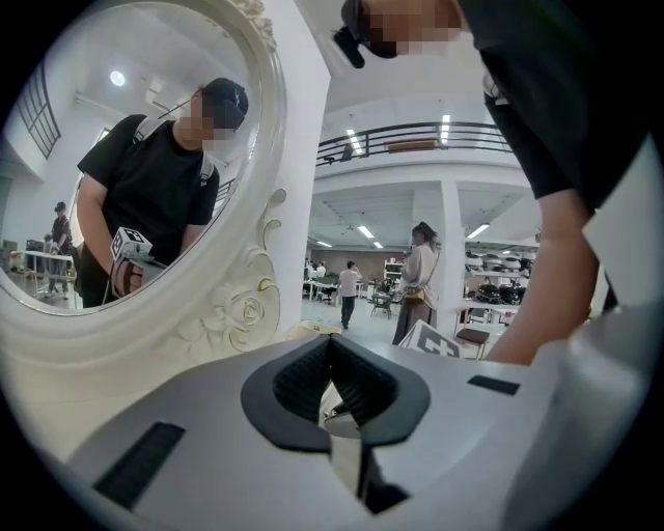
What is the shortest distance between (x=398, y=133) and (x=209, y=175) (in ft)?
11.791

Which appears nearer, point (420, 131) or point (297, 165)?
point (297, 165)

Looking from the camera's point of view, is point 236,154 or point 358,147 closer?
point 236,154

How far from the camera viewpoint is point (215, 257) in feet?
0.580

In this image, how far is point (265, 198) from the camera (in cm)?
23.8

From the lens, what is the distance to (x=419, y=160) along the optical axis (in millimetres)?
1889

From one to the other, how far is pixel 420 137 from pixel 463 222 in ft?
7.794

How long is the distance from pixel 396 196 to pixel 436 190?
828mm

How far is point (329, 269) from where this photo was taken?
16.768ft

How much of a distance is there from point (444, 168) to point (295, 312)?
2682 millimetres

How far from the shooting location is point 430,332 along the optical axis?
0.479 ft

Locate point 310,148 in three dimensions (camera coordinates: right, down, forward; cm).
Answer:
(-6.4, -35.6, 42.1)

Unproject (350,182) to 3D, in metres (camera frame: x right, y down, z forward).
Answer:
(0.318, -1.374, 2.459)

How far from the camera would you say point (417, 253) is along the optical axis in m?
1.449

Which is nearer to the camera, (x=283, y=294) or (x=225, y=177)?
(x=225, y=177)

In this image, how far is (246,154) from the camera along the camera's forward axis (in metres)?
0.224

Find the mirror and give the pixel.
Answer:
(136, 156)

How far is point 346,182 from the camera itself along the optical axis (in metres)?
2.495
